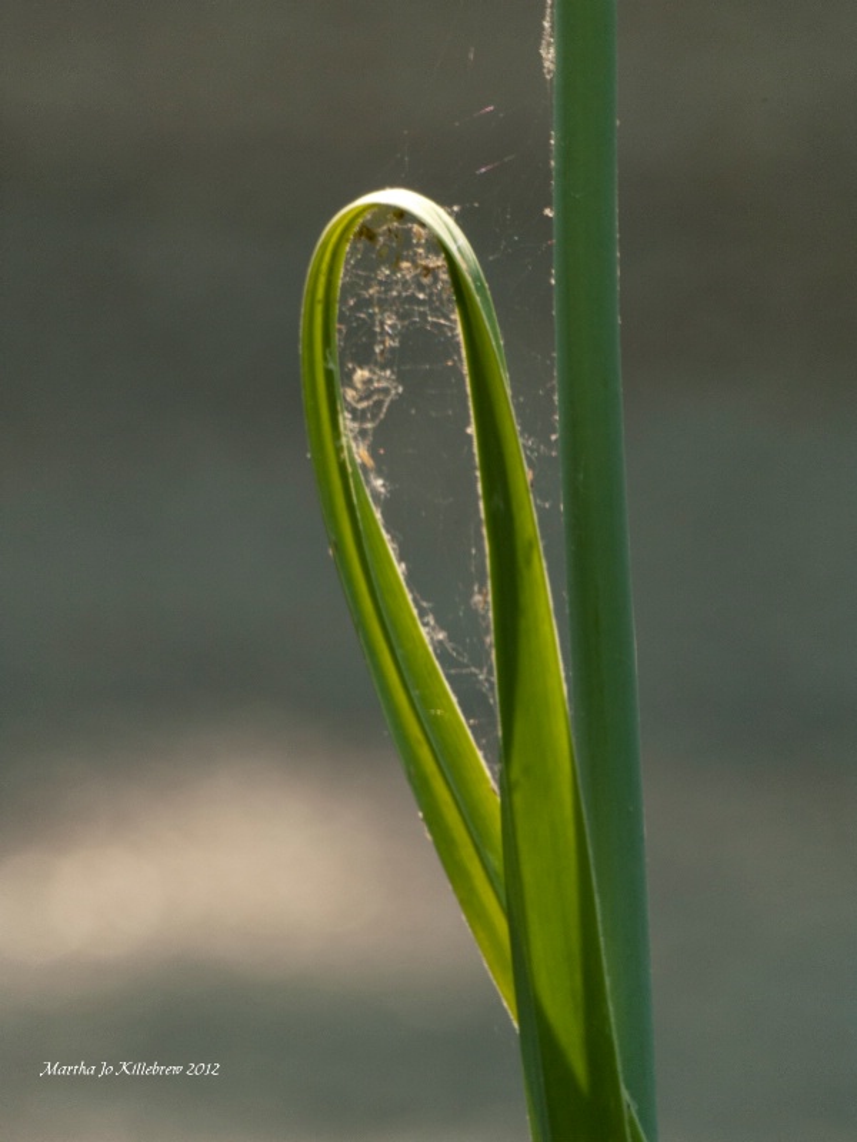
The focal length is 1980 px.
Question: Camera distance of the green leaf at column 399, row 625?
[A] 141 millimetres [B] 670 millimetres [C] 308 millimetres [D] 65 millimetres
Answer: [C] 308 millimetres

